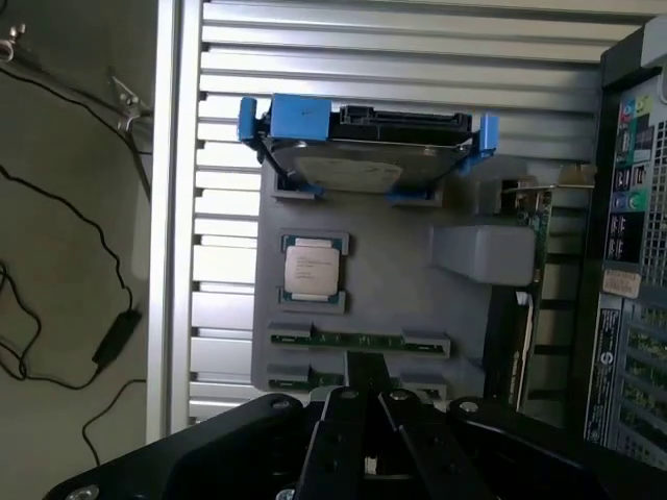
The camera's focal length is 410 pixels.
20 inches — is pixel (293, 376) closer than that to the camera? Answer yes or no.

Yes

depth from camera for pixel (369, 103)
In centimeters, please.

That's 34.4 centimeters.

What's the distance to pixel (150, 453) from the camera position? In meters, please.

Looks like 0.082 meters.

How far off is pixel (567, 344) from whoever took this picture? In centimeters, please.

Looks like 35.0 centimeters.

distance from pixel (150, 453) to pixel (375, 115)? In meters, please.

roughly 0.160 meters

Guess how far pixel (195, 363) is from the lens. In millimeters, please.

I'd estimate 356 millimeters.

